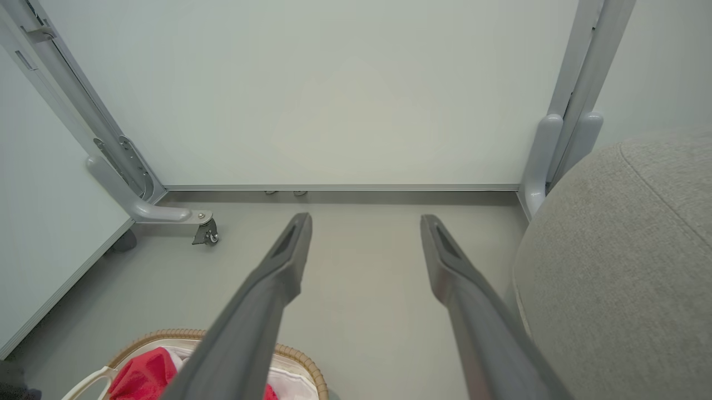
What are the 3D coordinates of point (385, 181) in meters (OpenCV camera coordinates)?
(0.071, -0.039, 0.637)

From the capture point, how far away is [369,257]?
583mm

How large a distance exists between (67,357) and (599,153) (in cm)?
91.1

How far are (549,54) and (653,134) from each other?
25.2 centimetres

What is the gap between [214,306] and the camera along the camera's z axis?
541 millimetres

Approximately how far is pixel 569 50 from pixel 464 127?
0.194 metres

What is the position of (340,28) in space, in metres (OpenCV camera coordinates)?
(-0.024, -0.283, 0.449)

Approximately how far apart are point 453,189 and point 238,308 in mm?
608

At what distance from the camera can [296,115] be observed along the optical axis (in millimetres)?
563

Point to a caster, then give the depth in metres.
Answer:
(208, 236), 0.651 metres

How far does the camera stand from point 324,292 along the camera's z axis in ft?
1.744

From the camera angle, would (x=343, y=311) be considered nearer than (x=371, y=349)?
No

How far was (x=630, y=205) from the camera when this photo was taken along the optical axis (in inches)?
8.16

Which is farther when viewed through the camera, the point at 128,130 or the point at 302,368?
the point at 128,130

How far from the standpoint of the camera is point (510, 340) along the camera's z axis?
0.059 metres

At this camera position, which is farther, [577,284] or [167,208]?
[167,208]

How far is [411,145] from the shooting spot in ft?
1.857

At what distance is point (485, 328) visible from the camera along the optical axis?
0.207 feet
